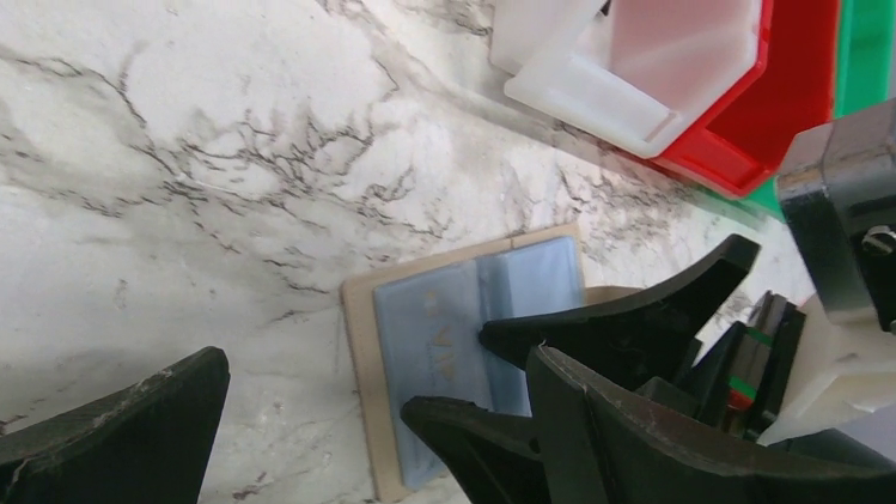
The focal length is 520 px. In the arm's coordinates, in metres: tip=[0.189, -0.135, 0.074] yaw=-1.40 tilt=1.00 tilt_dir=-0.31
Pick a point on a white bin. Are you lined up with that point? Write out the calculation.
White bin: pixel (629, 48)
Going straight down, the gripper lands at: (286, 337)
Offset right in the picture ≈ 0.208 m
Offset up in the picture ≈ 0.159 m
Picture right, in the arm's axes = (cos(yaw), sin(yaw)) = (cos(-1.40), sin(-1.40)) = (0.170, -0.985)
Picture up, in the arm's axes = (-sin(yaw), cos(yaw)) = (0.985, 0.170)
Move = offset right * picture right + offset up * picture up = 0.208 * (0.170, -0.985) + 0.159 * (0.985, 0.170) = (0.192, -0.178) m
Goal = tip + move = (0.189, -0.135) + (0.192, -0.178) = (0.381, -0.313) m
Length of the move = sqrt(0.192^2 + (-0.178)^2) = 0.262 m
Lined up (within 0.02 m)? 0.262 >= 0.02, so no
